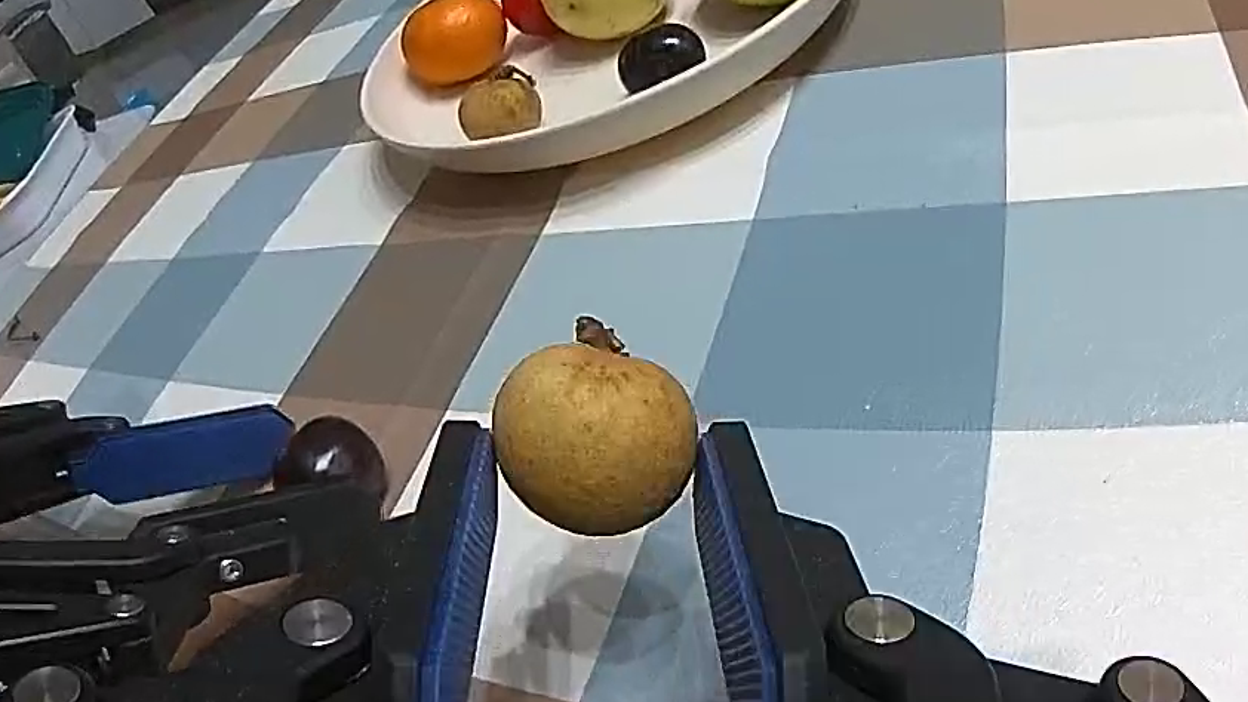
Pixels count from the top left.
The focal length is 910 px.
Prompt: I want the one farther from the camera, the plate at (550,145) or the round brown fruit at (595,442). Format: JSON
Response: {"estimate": "plate"}

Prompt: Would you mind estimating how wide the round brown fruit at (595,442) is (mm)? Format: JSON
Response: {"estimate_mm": 29}

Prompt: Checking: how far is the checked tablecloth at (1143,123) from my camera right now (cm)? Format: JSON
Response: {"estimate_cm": 19.6}

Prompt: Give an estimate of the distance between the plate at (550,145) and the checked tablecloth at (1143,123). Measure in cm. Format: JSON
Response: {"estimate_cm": 16.1}

